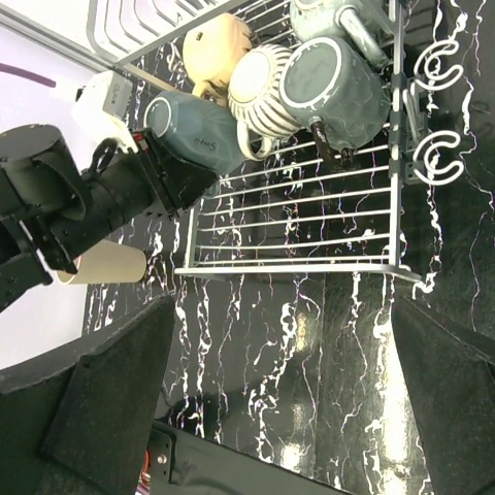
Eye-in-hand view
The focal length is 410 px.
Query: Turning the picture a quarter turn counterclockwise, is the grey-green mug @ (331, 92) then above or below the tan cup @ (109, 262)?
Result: above
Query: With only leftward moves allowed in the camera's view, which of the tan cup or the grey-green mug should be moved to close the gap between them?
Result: the grey-green mug
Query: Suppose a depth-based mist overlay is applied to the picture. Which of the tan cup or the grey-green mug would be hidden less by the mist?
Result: the grey-green mug
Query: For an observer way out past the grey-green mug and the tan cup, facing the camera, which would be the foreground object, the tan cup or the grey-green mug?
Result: the tan cup
